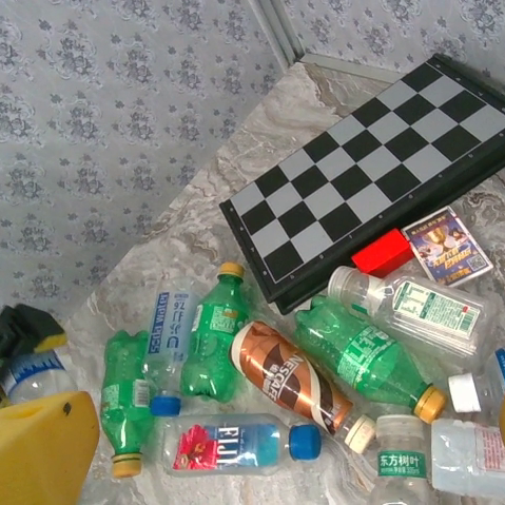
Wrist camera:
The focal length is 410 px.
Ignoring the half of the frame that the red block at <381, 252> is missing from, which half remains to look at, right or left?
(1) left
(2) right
2

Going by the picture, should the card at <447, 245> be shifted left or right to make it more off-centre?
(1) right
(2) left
1

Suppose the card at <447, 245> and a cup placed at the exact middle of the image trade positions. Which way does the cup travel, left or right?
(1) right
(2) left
1

